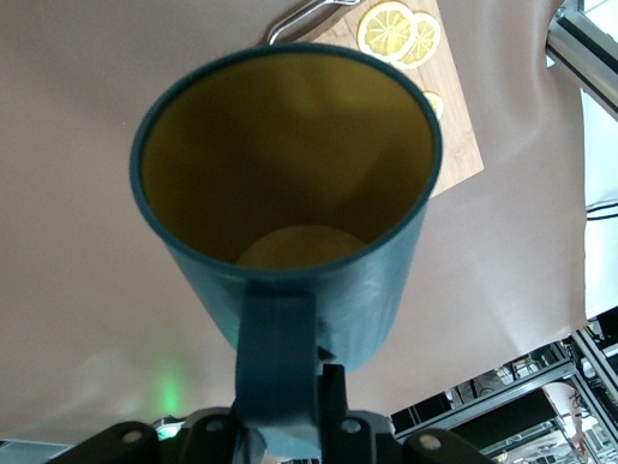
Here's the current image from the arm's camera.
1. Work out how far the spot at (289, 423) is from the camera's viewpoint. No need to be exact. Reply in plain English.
The depth is 4 inches.
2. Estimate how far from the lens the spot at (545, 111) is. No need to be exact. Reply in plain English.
Approximately 24 inches.
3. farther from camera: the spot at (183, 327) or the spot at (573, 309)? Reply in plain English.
My answer is the spot at (573, 309).
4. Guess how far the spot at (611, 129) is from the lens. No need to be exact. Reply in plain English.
27 inches from the camera.
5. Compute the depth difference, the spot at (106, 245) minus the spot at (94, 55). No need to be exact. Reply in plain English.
The gap is 7 inches.
